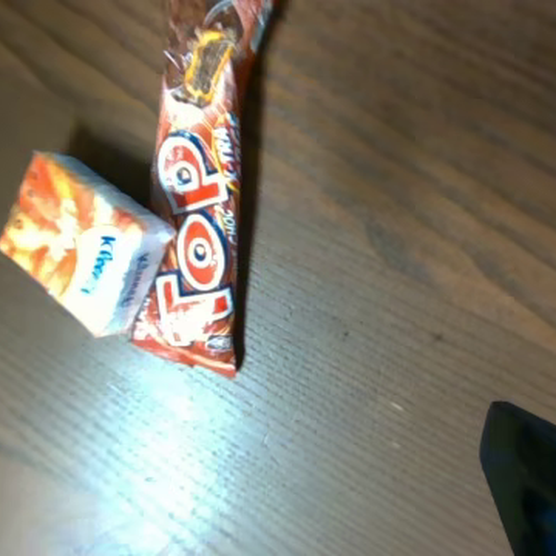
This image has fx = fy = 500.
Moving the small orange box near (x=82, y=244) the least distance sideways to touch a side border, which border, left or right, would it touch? left
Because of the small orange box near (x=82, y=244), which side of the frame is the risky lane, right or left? left
